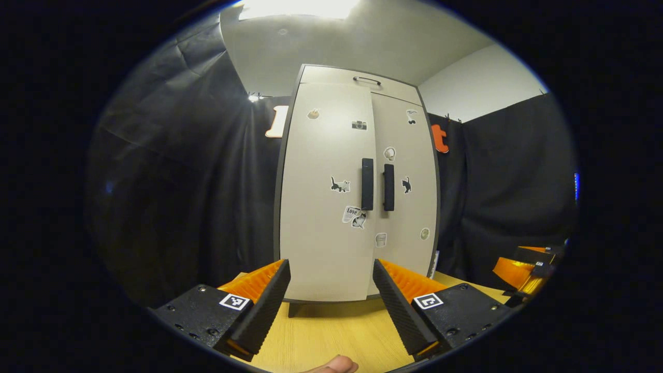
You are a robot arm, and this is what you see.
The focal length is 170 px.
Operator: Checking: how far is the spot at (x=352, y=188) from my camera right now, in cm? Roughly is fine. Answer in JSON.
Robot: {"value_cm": 38}
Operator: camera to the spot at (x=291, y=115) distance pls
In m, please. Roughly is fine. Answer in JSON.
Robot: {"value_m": 0.41}
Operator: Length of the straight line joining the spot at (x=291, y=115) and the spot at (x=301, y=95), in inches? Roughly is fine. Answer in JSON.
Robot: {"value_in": 4}
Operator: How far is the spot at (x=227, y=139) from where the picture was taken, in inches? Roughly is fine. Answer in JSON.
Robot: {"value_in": 31}
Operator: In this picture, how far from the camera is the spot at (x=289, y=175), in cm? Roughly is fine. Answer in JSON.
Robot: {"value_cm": 38}
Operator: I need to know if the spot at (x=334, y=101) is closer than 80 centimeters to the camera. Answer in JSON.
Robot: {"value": true}
